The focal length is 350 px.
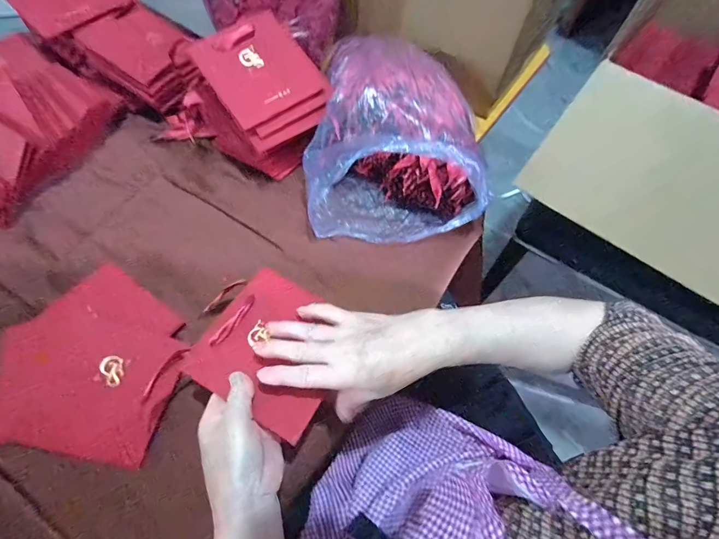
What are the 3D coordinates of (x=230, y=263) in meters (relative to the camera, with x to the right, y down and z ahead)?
(-0.183, -0.008, 0.495)

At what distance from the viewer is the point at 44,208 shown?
1.657 ft

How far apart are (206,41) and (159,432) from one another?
1.677 feet

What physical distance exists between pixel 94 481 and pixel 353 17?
85.9cm

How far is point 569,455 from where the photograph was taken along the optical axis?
46.8cm

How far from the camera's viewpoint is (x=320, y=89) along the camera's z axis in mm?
522

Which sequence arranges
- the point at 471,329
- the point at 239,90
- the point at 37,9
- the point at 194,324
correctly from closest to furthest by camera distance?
1. the point at 471,329
2. the point at 194,324
3. the point at 239,90
4. the point at 37,9

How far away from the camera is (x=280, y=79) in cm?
51.4

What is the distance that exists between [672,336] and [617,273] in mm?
340

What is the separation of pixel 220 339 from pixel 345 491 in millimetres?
270

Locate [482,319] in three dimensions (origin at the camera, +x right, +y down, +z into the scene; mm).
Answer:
(119, 48, 338)

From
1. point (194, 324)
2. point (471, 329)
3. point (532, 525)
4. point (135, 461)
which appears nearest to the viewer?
point (532, 525)

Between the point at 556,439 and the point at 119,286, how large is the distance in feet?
2.034

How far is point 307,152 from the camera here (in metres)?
0.512

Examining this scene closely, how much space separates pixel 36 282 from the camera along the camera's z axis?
0.470 meters

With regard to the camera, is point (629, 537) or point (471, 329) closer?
point (629, 537)

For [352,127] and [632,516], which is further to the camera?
[352,127]

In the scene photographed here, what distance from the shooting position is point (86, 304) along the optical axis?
441mm

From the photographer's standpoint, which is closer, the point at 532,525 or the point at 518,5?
the point at 532,525

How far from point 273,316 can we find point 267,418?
103mm

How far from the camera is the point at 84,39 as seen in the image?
57.3cm

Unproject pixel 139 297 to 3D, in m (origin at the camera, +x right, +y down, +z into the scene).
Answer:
(-0.286, 0.036, 0.454)

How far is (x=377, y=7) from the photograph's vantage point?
0.679m
